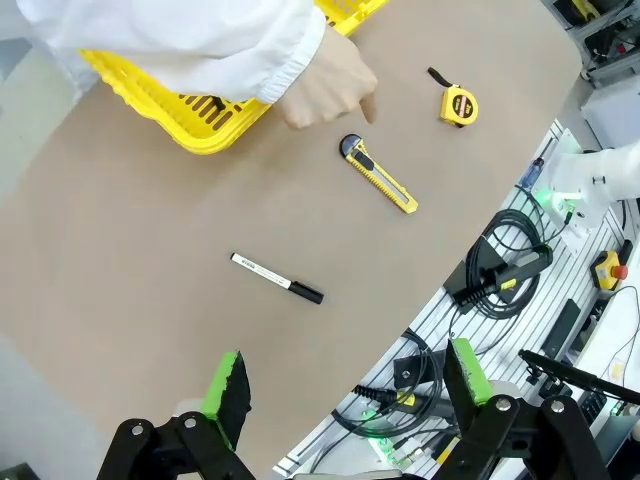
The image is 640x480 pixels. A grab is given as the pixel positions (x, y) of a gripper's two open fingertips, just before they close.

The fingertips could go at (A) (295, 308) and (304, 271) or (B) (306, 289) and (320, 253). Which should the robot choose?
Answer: A

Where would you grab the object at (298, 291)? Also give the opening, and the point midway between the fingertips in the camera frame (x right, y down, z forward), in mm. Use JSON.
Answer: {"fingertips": [[294, 302], [306, 277]], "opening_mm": 39, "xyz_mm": [-25, 66, 514]}

